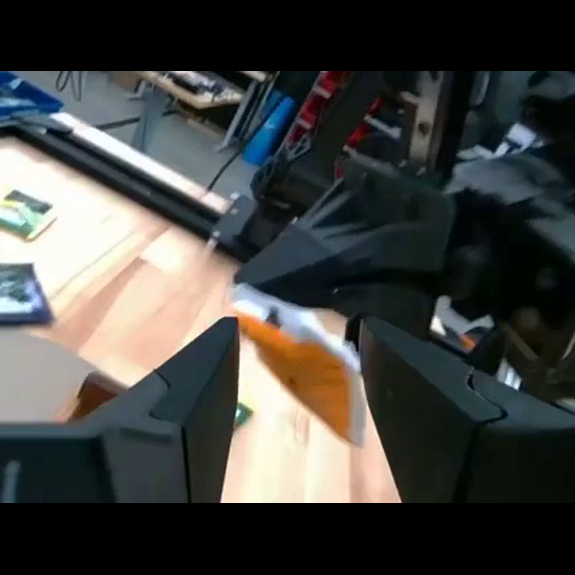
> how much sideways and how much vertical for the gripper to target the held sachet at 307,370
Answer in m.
right: 0.00 / down: 0.03
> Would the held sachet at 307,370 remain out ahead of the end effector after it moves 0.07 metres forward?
no
